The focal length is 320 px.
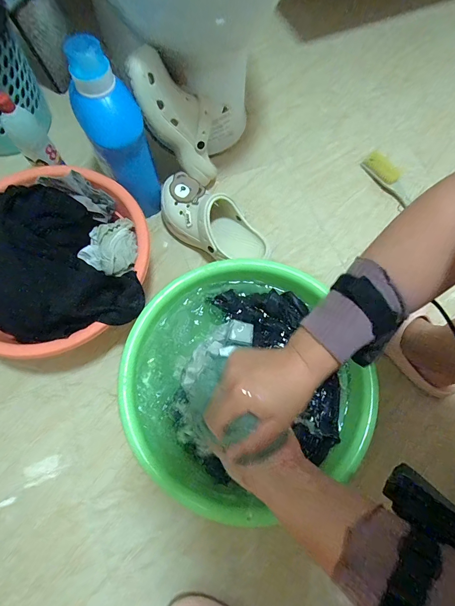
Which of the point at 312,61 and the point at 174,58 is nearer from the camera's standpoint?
the point at 174,58

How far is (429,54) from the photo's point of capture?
849 mm

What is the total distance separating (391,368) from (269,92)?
2.310 feet

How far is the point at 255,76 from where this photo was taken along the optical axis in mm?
783

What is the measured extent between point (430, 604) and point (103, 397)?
504mm

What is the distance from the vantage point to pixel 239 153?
76.9cm

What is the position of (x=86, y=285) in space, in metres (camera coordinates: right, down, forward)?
(-0.221, -0.027, 0.500)

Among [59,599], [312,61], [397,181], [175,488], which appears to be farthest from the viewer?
[312,61]

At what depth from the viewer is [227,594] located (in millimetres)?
489

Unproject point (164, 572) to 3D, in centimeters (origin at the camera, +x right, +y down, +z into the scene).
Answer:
(-9.8, 41.7, 49.4)

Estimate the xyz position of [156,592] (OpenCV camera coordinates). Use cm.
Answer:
(-10.8, 44.0, 48.5)

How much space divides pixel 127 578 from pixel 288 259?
616 mm

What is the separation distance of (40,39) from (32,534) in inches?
38.76

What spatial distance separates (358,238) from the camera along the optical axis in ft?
2.20

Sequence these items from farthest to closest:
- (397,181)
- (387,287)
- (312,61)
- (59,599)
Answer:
(312,61)
(397,181)
(59,599)
(387,287)

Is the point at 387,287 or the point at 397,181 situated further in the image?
the point at 397,181

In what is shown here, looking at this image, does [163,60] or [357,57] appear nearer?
[163,60]

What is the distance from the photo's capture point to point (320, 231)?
0.69m

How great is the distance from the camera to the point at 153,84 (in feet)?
1.67

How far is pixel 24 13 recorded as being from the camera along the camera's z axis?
0.67 metres

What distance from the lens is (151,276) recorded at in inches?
25.91

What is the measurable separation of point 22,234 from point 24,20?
0.54 m

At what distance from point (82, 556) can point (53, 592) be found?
0.06 meters
